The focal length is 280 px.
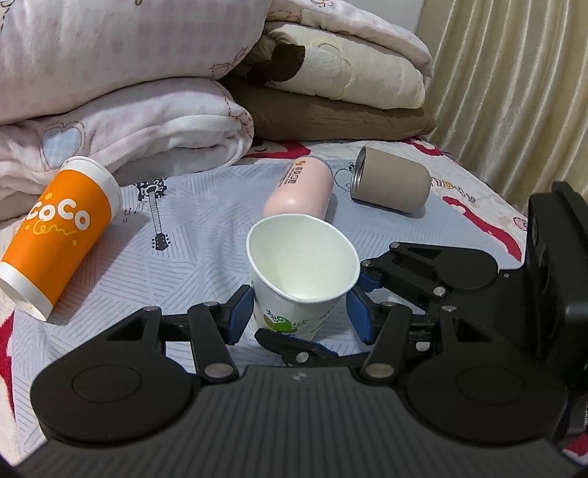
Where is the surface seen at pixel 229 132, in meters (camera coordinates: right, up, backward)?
(-0.090, 0.130, -0.357)

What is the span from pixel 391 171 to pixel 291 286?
0.770 ft

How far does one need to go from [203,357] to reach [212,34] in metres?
0.335

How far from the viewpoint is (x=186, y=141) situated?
0.314 metres

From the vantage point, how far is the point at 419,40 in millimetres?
571

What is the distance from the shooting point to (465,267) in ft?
0.469

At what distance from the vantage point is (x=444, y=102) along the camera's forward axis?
3.357 feet

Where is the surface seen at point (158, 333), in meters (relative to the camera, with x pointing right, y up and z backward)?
(-0.045, -0.036, -0.078)

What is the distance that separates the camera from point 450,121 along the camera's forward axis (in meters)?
1.022

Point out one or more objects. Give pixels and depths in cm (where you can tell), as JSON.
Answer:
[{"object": "taupe cup", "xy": [391, 180], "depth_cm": 33.6}, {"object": "pink tumbler", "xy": [300, 191], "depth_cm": 25.8}, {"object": "curtain", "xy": [515, 92]}]

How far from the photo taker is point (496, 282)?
0.404ft

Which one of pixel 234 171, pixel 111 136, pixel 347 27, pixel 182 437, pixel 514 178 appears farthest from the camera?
pixel 514 178

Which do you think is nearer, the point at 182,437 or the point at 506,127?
the point at 182,437

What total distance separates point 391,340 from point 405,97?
70.4 cm

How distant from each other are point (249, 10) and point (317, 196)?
0.253m

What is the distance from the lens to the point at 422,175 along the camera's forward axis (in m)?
0.340

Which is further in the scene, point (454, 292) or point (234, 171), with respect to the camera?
point (234, 171)

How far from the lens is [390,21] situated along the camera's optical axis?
926mm
